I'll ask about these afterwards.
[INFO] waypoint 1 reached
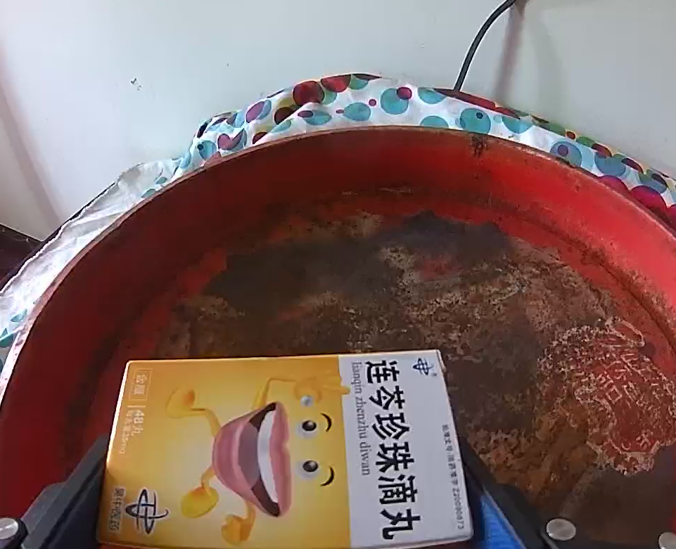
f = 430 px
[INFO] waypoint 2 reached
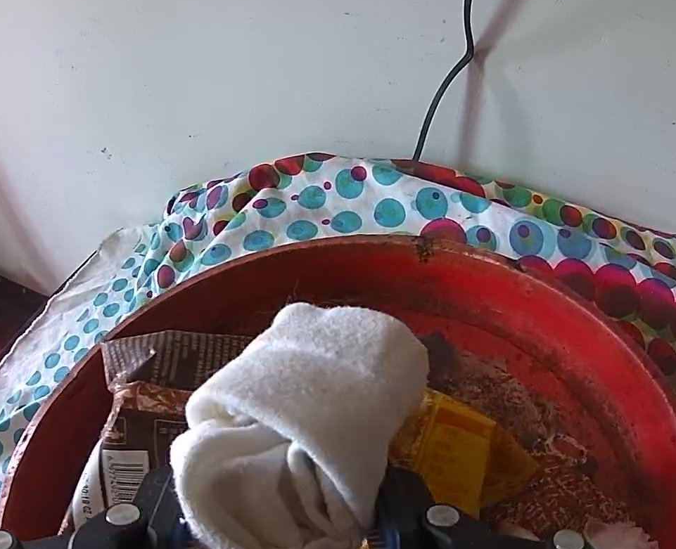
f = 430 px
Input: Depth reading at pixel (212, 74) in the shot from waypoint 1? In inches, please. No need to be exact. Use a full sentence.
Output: The depth of pixel (212, 74) in the shot from waypoint 1 is 19in.
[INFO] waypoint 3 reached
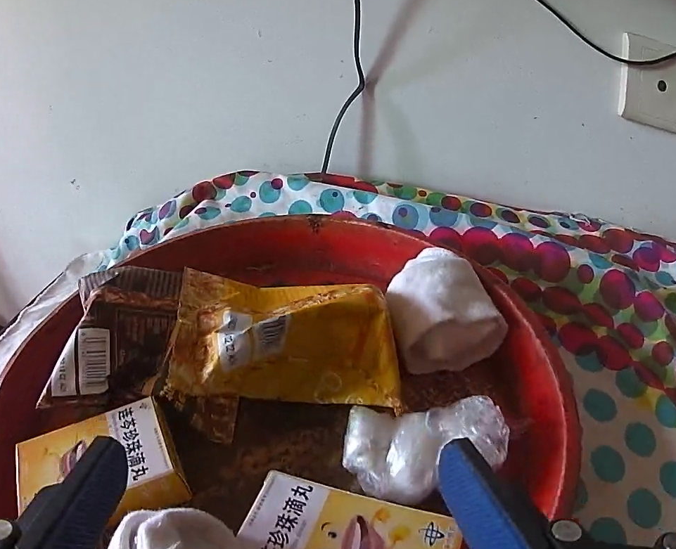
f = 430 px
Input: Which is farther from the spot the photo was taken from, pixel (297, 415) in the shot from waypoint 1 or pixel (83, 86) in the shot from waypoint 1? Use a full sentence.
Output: From the camera's viewpoint, the farther of pixel (297, 415) in the shot from waypoint 1 and pixel (83, 86) in the shot from waypoint 1 is pixel (83, 86) in the shot from waypoint 1.
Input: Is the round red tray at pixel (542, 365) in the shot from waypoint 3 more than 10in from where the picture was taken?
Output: no
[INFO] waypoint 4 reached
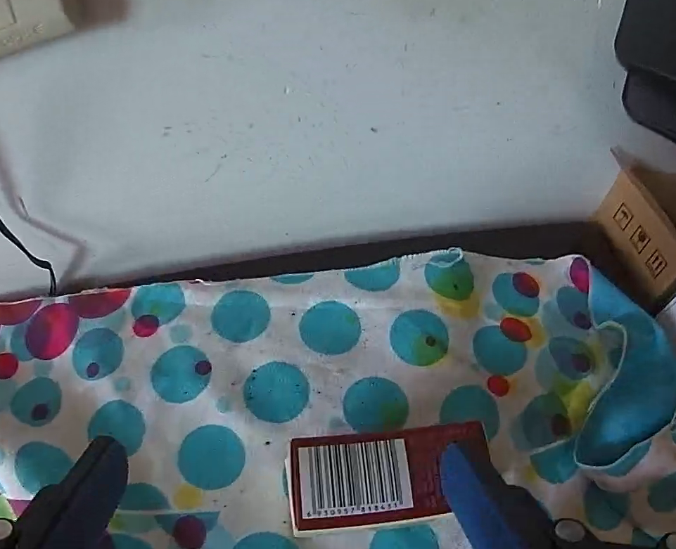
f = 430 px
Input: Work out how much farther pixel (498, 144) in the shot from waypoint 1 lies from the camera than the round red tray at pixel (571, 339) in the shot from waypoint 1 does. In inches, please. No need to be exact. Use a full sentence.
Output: Measured from the camera, pixel (498, 144) in the shot from waypoint 1 sits behind the round red tray at pixel (571, 339) in the shot from waypoint 1 by 2in.
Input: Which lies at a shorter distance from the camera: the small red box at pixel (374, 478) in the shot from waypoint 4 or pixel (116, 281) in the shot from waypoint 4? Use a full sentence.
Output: Looking at the small red box at pixel (374, 478) in the shot from waypoint 4 and pixel (116, 281) in the shot from waypoint 4, the camera sits closer to the small red box at pixel (374, 478) in the shot from waypoint 4.
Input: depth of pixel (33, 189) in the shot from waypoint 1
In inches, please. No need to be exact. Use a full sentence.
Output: The distance between the lens and pixel (33, 189) in the shot from waypoint 1 is 36in.
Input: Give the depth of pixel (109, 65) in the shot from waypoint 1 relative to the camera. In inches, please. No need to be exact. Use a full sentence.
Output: Along the camera's viewing axis, pixel (109, 65) in the shot from waypoint 1 is 21in out.
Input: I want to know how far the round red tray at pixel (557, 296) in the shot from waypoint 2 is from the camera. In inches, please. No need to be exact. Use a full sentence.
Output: The depth of the round red tray at pixel (557, 296) in the shot from waypoint 2 is 8in.
